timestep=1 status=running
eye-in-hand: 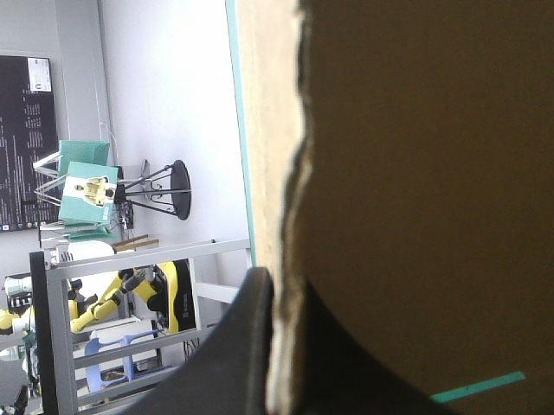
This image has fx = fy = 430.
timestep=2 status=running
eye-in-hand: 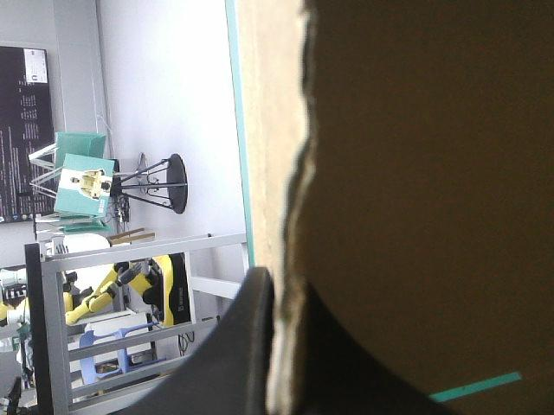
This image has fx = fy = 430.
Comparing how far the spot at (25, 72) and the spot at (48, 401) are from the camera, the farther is the spot at (25, 72).
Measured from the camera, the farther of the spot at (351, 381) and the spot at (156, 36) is the spot at (156, 36).
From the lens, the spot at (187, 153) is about 304 cm away.
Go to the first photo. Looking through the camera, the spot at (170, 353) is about 366 cm away.
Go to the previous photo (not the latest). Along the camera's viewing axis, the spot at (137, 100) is 395 cm out.
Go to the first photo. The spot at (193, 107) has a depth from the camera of 296 cm.
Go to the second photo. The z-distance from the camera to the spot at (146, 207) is 380 cm.
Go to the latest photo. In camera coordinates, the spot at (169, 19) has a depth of 319 cm.
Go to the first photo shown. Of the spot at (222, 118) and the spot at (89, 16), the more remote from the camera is the spot at (89, 16).
